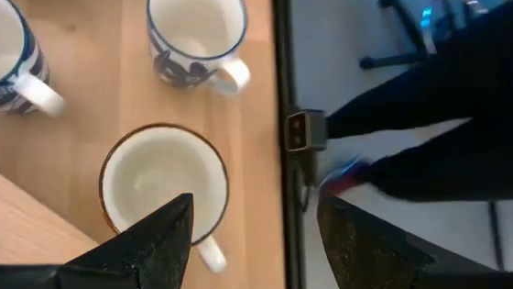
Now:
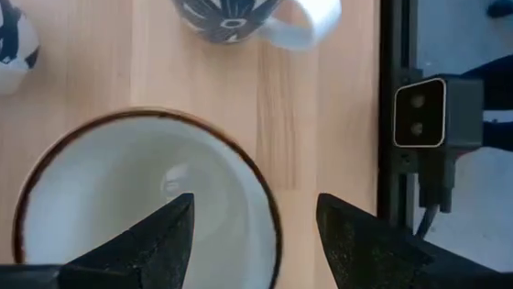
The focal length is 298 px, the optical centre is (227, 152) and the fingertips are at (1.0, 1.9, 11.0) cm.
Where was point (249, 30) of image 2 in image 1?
[200, 82]
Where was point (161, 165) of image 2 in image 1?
[146, 167]
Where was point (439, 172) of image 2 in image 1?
[309, 163]
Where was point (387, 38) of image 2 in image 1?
[280, 88]
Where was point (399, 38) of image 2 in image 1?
[287, 88]
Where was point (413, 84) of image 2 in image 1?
[293, 115]
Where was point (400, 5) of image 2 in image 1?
[286, 69]
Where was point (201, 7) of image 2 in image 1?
[177, 71]
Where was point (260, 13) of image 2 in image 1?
[208, 75]
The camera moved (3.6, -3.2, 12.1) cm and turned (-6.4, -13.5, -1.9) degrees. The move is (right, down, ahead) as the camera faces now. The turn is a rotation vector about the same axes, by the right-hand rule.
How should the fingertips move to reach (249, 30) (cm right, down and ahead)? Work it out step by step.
In image 1: (200, 82)
Lens distortion: small
With the camera's turn undone = (200, 82) rotated by (6.4, 13.5, 1.9) degrees = (274, 45)
Shift in x = 274 - 249 = 25 px
Pixels from centre = 274 - 227 = 47 px
Depth = (focal length * move right - pixels from centre * move ahead) / shift = (298 * 3.6 - 47 * 12.1) / 25 = (1072.8 - 568.7) / 25 = 504.1 / 25 = 20.2 cm
Right of the camera = (x - centre x) * depth / focal length = (249 - 227) * 20.2 / 298 = 1.5 cm
Down from the camera = (y - centre y) * depth / focal length = (30 - 152) * 20.2 / 298 = -8.3 cm
From the fingertips = (right, down, depth) - fingertips = (1.5, -8.3, 20.2) - (1.0, 1.9, 11.0) = (0.5, -10.2, 9.2) cm
Is that point where the fingertips would close? no
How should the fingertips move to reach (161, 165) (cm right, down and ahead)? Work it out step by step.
In image 1: (146, 167)
Lens distortion: small
With the camera's turn undone = (146, 167) rotated by (6.4, 13.5, 1.9) degrees = (218, 132)
Shift in x = 218 - 161 = 57 px
Pixels from centre = 218 - 227 = -9 px
Depth = (focal length * move right - pixels from centre * move ahead) / shift = (298 * 3.6 - (-9) * 12.1) / 57 = (1072.8 - (-108.9)) / 57 = 1181.7 / 57 = 20.7 cm
Right of the camera = (x - centre x) * depth / focal length = (161 - 227) * 20.7 / 298 = -4.6 cm
Down from the camera = (y - centre y) * depth / focal length = (165 - 152) * 20.7 / 298 = 0.9 cm
From the fingertips = (right, down, depth) - fingertips = (-4.6, 0.9, 20.7) - (1.0, 1.9, 11.0) = (-5.6, -1.0, 9.7) cm
Is that point where the fingertips would close? no
